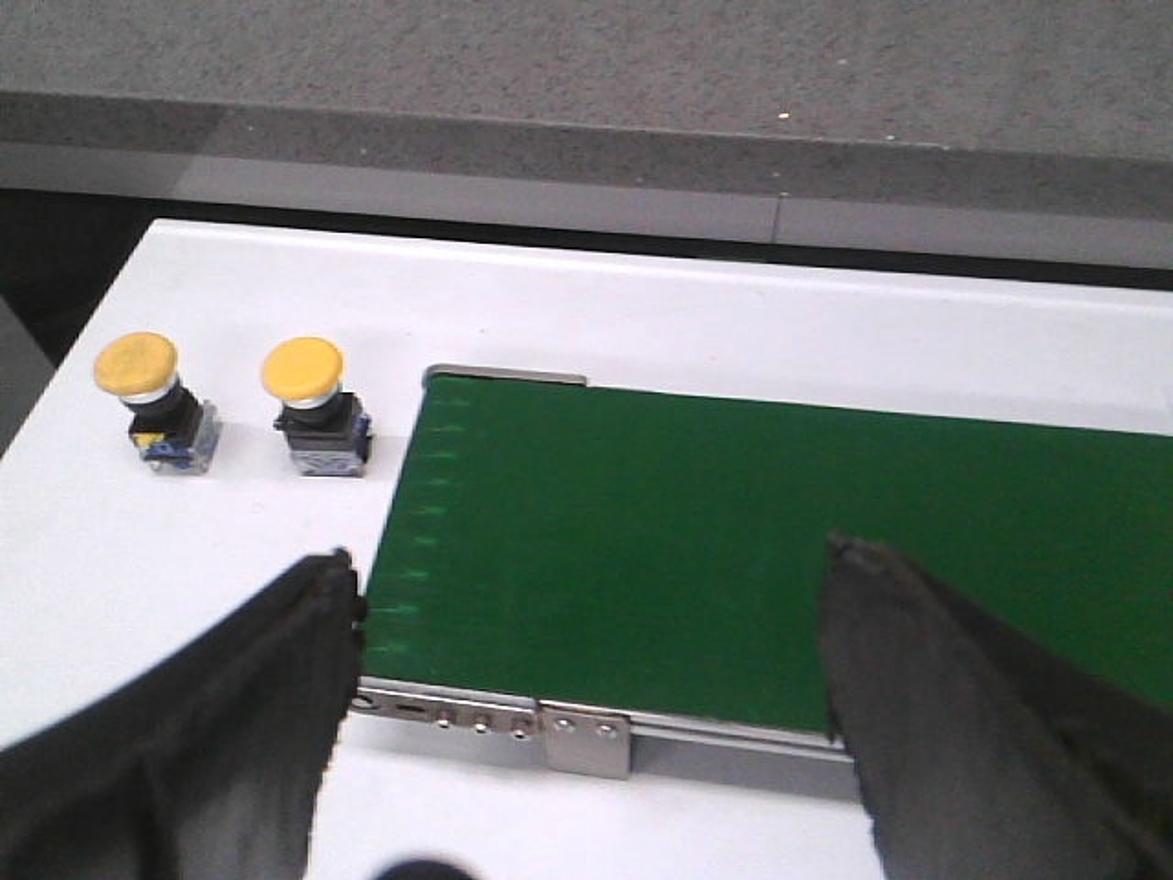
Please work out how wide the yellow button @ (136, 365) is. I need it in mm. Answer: I'd put it at 36 mm.
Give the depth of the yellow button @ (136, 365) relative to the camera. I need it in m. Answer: The yellow button @ (136, 365) sits about 0.427 m away.
